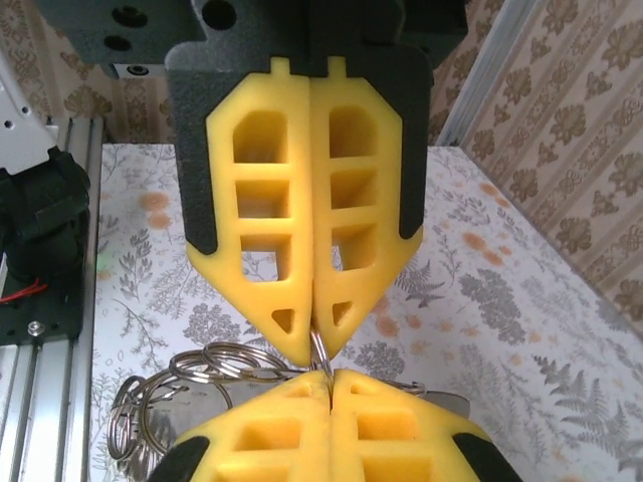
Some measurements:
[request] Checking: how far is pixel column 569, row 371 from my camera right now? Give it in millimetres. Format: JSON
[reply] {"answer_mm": 501}
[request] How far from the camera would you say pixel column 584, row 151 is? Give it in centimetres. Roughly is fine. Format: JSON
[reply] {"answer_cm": 67}
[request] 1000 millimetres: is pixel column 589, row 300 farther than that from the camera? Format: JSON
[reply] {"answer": false}
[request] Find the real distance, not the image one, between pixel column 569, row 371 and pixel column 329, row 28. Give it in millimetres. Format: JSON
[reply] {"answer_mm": 571}
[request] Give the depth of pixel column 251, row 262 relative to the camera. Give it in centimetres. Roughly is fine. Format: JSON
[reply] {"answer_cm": 51}
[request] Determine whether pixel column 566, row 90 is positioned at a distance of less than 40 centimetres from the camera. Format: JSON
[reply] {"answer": false}
